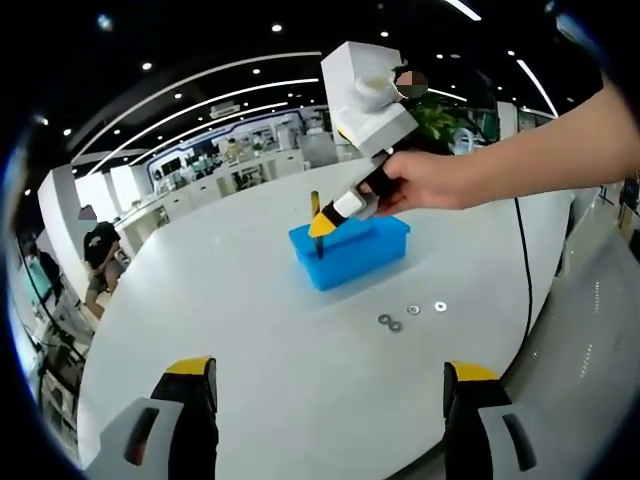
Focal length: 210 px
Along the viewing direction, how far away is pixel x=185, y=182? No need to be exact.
3.70 metres
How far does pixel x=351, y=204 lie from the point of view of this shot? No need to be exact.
0.21 metres
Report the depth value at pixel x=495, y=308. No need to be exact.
0.22 metres
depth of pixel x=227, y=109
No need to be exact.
3.54 metres
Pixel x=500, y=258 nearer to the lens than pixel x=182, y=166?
yes
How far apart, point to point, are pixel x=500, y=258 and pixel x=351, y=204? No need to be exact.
0.29 metres
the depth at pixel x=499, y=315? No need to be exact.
0.20 metres
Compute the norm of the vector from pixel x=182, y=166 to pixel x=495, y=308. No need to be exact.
5.40 metres
